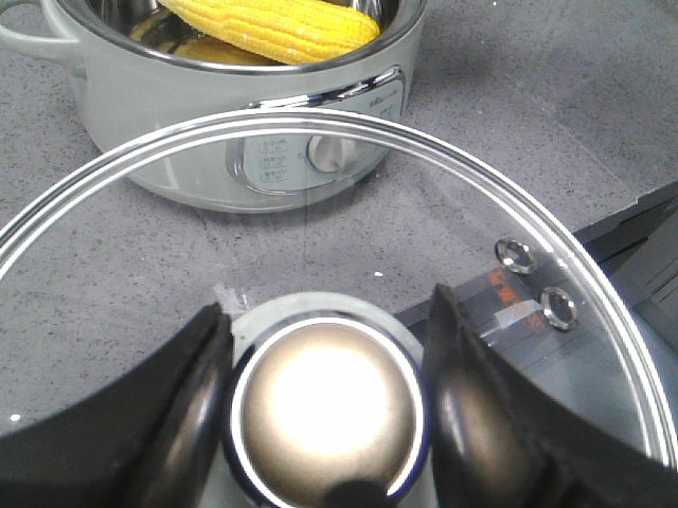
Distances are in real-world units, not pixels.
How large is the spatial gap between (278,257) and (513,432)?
0.959ft

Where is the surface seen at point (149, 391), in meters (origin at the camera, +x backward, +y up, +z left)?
(-0.081, -0.025, 0.029)

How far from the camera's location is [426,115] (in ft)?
1.551

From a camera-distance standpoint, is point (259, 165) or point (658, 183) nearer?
point (259, 165)

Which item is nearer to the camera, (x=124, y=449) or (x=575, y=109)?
(x=124, y=449)

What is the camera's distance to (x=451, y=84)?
0.506 meters

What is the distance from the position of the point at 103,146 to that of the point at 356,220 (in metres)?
0.181

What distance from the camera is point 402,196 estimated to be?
410mm

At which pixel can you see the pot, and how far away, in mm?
[138,116], 301 mm

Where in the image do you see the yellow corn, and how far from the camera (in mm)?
(277, 25), 377 mm

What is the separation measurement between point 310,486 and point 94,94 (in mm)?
286

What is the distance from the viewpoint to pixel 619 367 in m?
0.183

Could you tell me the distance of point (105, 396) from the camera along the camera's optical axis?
79 mm

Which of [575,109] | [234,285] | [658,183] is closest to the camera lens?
[234,285]

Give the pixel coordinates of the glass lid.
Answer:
[106,264]

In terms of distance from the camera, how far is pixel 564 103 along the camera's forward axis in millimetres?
508

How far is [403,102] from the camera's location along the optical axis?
1.136 feet

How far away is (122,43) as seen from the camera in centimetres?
26.9

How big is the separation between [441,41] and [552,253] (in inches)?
16.07

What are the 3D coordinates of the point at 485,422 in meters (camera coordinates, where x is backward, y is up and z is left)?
(-0.087, -0.032, -0.024)
